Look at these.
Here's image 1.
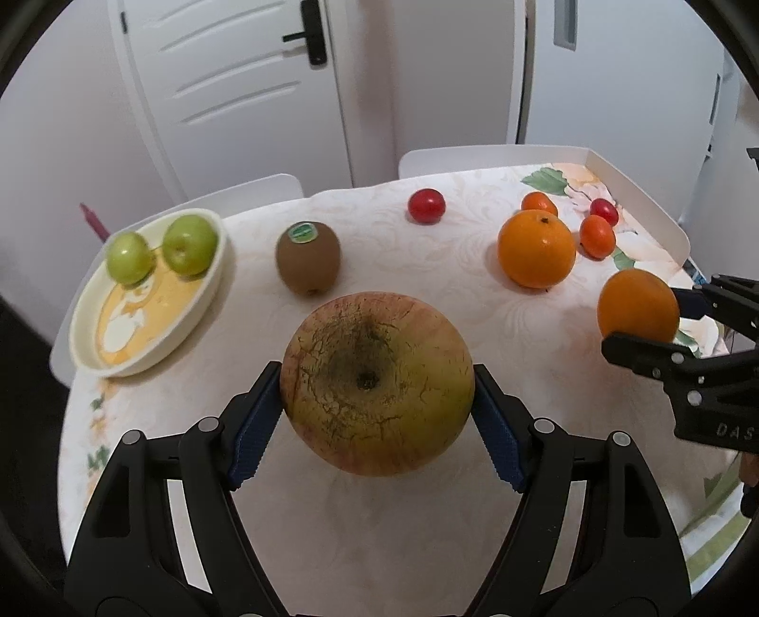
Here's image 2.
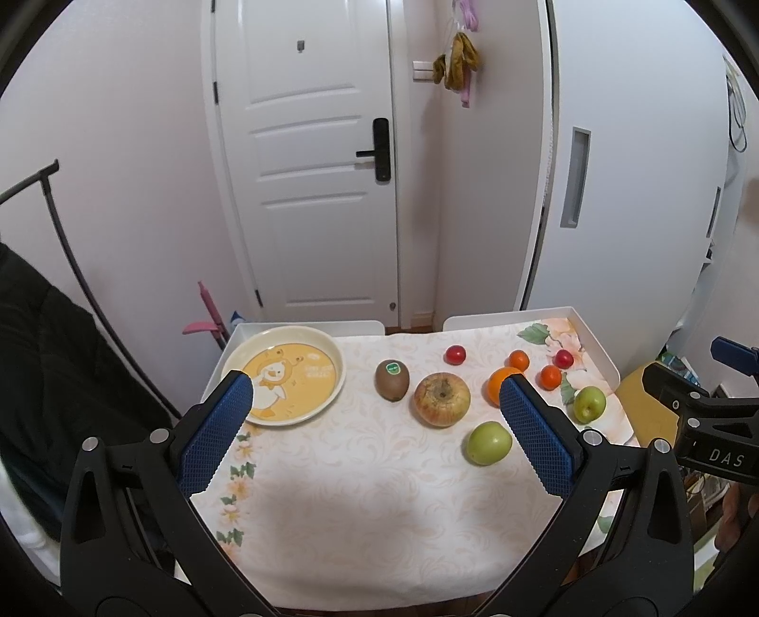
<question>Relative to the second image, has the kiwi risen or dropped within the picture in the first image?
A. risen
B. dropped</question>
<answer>A</answer>
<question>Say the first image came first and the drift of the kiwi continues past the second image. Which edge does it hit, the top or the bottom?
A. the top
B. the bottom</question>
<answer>B</answer>
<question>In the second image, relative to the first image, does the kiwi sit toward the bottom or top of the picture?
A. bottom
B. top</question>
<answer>A</answer>
